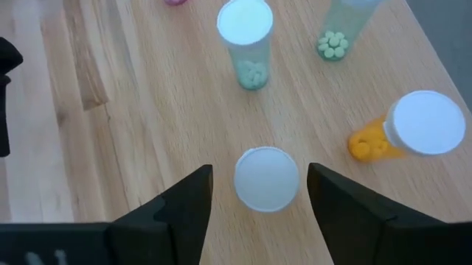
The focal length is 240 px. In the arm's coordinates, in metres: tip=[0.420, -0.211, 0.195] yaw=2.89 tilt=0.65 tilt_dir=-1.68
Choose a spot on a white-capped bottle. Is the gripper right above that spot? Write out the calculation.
White-capped bottle: at (266, 179)
Spot straight below the gripper: (262, 174)
Gap right in the image: about 0.002 m
Gap up in the image: about -0.003 m
Image right, in the arm's axes = (cos(yaw), sin(yaw)) = (cos(2.89), sin(2.89)) = (-0.969, 0.249)
Image up, in the arm's axes = (-sin(yaw), cos(yaw)) = (-0.249, -0.969)
Move = gap right * image right + gap up * image up = 0.002 * (-0.969, 0.249) + (-0.003) * (-0.249, -0.969) = (-0.001, 0.003) m
New position = tip + move = (0.420, -0.211) + (-0.001, 0.003) = (0.419, -0.208) m
Distance to move = sqrt((-0.001)^2 + 0.003^2) = 0.003 m
Lined up (within 0.02 m)? 0.003 < 0.02, so yes
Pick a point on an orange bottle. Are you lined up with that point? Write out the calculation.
Orange bottle: at (413, 130)
Spot straight below the gripper: (262, 174)
Gap right in the image: about 0.061 m
Gap up in the image: about 0.016 m
Image right, in the arm's axes = (cos(yaw), sin(yaw)) = (cos(2.89), sin(2.89)) = (-0.969, 0.249)
Image up, in the arm's axes = (-sin(yaw), cos(yaw)) = (-0.249, -0.969)
Move = gap right * image right + gap up * image up = 0.061 * (-0.969, 0.249) + 0.016 * (-0.249, -0.969) = (-0.063, 0.000) m
New position = tip + move = (0.420, -0.211) + (-0.063, 0.000) = (0.357, -0.211) m
Distance to move = sqrt((-0.063)^2 + 0.000^2) = 0.063 m
Lined up (within 0.02 m)? 0.063 >= 0.02, so no
